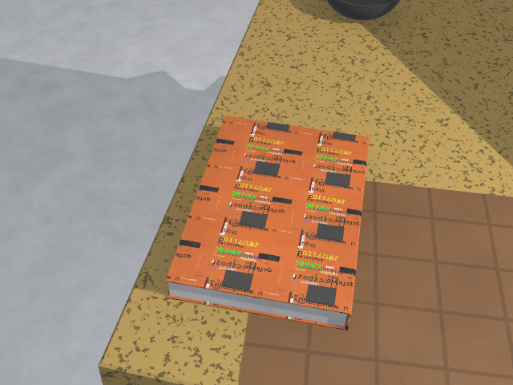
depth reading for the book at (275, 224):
48.7 cm
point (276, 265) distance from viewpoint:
45.9 cm
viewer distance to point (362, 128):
60.4 cm
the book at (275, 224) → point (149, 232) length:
91.2 cm
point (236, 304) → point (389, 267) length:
12.0 cm
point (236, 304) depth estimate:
45.3 cm
